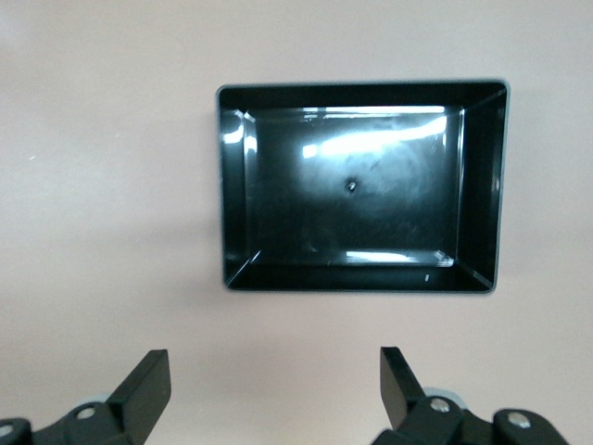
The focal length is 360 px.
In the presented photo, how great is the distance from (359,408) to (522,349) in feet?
0.828

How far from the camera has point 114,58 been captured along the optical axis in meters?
0.501

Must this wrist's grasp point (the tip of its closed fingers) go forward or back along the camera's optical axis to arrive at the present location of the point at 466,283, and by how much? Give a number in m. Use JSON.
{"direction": "forward", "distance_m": 0.275}

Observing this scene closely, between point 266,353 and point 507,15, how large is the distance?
56.9cm

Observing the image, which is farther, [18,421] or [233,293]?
[233,293]

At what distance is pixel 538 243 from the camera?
492 millimetres

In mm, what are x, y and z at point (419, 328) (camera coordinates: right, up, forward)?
(176, -153, 522)

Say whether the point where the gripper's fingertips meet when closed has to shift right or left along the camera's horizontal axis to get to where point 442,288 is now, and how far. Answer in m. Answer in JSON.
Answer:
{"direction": "right", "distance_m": 0.184}

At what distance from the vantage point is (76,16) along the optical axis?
496 mm

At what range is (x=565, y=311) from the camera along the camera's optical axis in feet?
1.643

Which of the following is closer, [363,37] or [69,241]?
[363,37]

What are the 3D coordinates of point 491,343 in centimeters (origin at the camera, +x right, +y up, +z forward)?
(28.0, -17.3, 51.6)

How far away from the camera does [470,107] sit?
1.523ft

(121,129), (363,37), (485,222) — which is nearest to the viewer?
(485,222)

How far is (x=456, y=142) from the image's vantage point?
0.484m

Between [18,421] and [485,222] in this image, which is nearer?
[18,421]

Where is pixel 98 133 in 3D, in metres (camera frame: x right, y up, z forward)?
(-0.291, 0.132, 0.517)

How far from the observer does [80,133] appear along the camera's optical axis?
1.703 ft

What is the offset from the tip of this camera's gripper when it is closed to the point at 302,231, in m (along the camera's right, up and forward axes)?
(0.016, 0.049, 0.354)

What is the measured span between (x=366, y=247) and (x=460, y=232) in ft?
0.430

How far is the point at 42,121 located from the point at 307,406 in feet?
1.912

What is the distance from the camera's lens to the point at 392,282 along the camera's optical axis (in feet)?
1.486

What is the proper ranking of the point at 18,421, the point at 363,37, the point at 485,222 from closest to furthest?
the point at 18,421 → the point at 485,222 → the point at 363,37

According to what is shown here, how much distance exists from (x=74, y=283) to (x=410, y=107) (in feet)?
1.840

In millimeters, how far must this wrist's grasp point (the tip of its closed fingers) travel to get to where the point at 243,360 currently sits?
421

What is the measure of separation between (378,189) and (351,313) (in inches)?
7.28

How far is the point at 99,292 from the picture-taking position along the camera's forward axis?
0.551m
